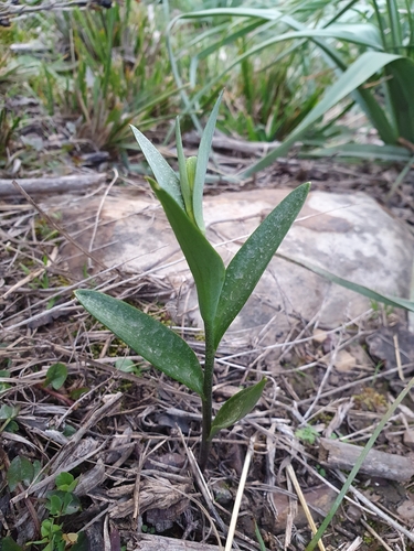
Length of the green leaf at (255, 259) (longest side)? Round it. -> about 9 centimeters
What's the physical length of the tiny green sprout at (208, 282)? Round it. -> about 18 centimeters
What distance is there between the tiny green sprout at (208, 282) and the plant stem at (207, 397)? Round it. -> about 7 centimeters
